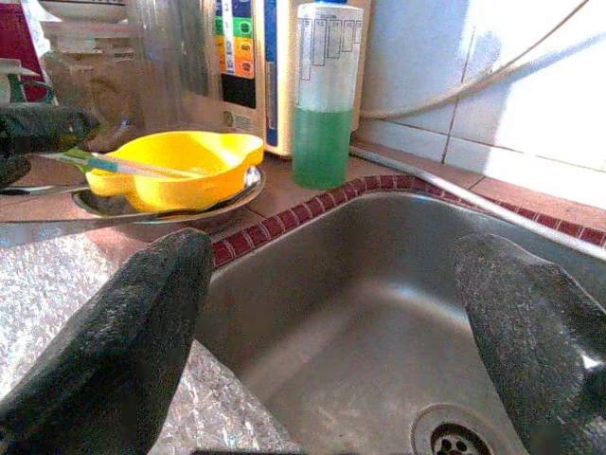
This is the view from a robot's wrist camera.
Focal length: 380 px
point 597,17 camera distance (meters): 0.35
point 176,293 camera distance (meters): 0.08
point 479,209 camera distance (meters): 0.40
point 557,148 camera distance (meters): 0.41
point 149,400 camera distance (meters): 0.07
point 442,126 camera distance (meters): 0.48
